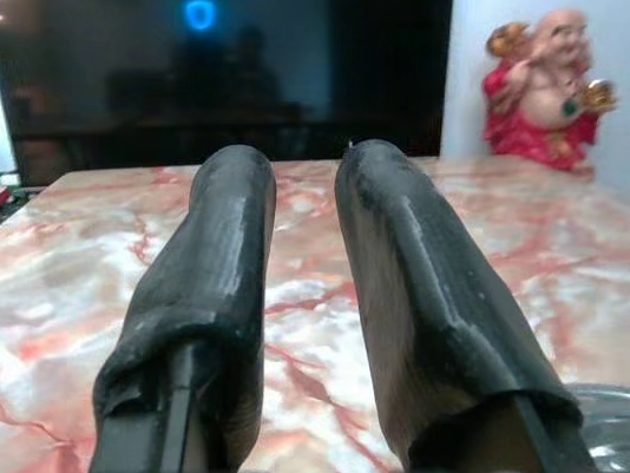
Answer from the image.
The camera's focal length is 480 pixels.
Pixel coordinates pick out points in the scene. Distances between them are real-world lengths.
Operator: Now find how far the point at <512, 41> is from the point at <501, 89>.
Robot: 6.0 inches
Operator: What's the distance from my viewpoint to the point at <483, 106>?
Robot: 53.0 inches
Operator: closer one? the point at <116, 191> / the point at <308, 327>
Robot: the point at <308, 327>
